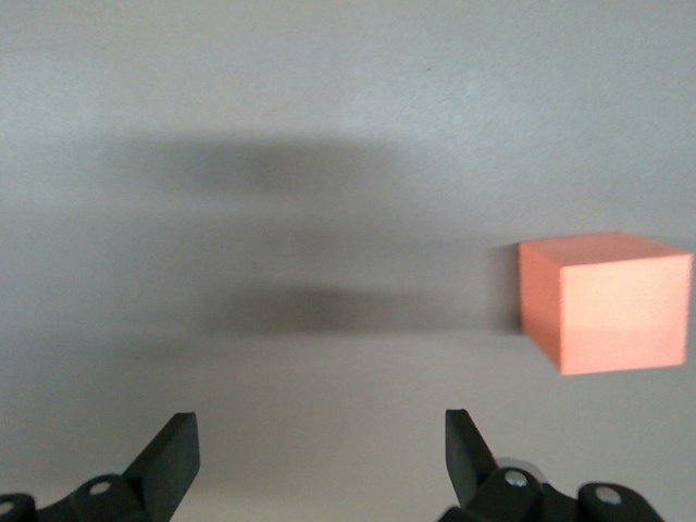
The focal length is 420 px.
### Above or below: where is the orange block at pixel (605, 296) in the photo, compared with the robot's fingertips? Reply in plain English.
In the photo, the orange block at pixel (605, 296) is above the robot's fingertips.

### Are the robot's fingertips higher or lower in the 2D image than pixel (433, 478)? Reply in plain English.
The robot's fingertips are higher in the 2D image.

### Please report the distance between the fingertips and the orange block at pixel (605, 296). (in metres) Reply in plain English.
Right now, the orange block at pixel (605, 296) is 0.150 m from the gripper tips.

